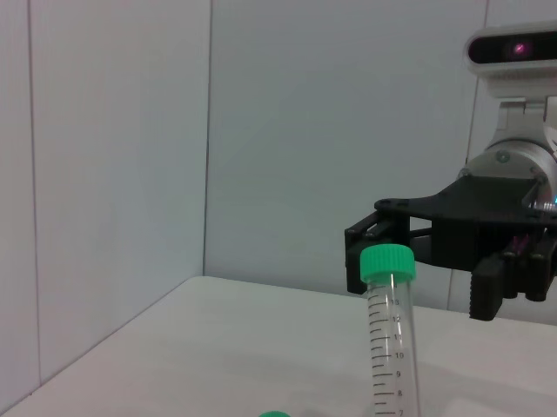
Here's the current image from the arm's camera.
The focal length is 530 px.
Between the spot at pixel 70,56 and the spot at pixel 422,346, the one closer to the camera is the spot at pixel 70,56.
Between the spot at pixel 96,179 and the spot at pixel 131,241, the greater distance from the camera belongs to the spot at pixel 131,241.
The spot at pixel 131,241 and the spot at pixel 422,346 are 375 millimetres apart.
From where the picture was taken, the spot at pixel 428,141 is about 729 millimetres away.
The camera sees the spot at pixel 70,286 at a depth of 528 millimetres.
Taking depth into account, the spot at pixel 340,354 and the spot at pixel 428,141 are 316 millimetres apart.
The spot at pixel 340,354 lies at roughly 614 millimetres from the camera.
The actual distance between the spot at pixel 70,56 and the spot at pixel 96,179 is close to 124 millimetres.
